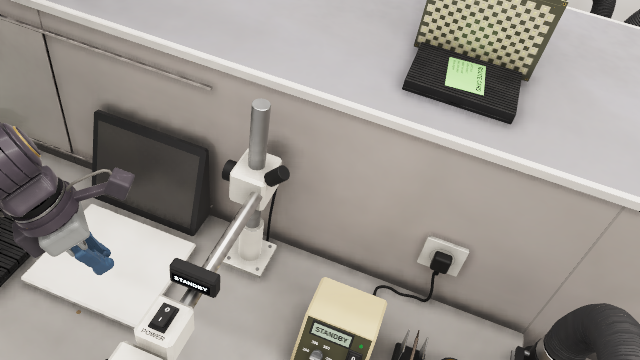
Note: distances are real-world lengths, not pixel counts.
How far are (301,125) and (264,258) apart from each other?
327 millimetres

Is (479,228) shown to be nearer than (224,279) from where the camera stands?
Yes

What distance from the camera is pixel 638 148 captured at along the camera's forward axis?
0.95 m

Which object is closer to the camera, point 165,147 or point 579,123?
point 579,123

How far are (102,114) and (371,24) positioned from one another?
0.59 meters

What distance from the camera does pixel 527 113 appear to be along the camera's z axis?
0.97 meters

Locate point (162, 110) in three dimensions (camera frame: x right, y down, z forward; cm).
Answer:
(-31.8, -14.0, 109.1)

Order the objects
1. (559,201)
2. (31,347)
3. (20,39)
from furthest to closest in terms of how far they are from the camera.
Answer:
(20,39) > (31,347) > (559,201)

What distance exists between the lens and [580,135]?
95.0cm

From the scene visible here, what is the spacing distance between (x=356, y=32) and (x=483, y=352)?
693 mm

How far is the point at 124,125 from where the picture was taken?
111.5 centimetres

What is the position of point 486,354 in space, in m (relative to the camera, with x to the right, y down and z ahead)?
(0.334, 0.350, 1.083)

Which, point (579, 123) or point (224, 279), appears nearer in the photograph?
point (579, 123)

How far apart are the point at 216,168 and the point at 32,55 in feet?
1.44

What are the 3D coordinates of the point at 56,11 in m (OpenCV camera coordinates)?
(-0.491, -0.314, 1.007)

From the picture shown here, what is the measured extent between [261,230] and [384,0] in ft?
1.91

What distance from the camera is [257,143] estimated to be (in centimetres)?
92.3

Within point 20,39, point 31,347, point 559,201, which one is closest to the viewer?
point 559,201

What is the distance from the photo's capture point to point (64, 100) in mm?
1176

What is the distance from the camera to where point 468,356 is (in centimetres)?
107.5

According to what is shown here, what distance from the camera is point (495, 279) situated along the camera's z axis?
1075 millimetres

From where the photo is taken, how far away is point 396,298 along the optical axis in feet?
3.76

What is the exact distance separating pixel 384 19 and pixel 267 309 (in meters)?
0.65
